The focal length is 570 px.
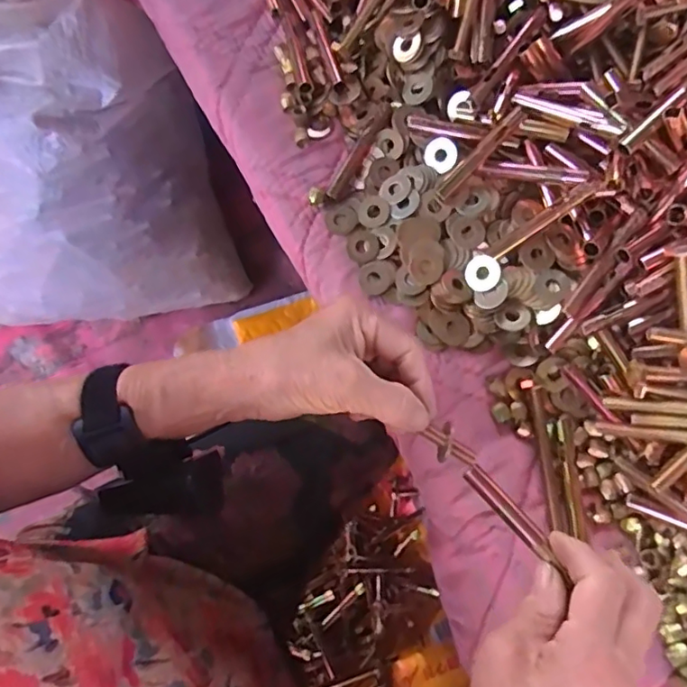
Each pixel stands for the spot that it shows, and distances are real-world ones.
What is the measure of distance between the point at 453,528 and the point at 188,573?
0.649 feet

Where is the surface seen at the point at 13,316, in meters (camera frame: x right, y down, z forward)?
(-0.499, -0.040, 0.864)

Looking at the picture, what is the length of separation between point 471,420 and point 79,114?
55.7 centimetres

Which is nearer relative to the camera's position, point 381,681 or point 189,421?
point 189,421

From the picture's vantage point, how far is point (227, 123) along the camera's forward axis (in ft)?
1.54

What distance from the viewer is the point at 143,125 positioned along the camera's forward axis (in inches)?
26.55

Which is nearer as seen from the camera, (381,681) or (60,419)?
(60,419)

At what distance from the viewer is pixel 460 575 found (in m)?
0.39

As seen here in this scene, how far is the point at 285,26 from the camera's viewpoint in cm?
48.2

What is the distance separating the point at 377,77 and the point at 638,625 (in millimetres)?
404

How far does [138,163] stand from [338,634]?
2.192 feet

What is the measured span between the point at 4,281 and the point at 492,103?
70.9cm

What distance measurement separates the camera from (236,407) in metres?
0.33

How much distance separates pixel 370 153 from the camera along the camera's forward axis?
443 millimetres

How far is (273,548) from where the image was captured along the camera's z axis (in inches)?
17.77

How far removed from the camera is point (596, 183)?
1.273 ft

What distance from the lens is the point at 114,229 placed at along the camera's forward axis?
29.12 inches

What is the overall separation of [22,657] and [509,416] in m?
0.31

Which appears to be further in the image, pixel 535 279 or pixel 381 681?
pixel 381 681

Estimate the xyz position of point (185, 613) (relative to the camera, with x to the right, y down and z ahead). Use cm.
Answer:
(-10.6, 18.2, 38.4)

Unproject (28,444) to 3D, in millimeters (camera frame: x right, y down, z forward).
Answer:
(-174, 56, 316)

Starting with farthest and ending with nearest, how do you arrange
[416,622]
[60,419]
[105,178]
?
[416,622]
[105,178]
[60,419]

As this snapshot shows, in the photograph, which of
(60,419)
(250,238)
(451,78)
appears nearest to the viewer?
(60,419)
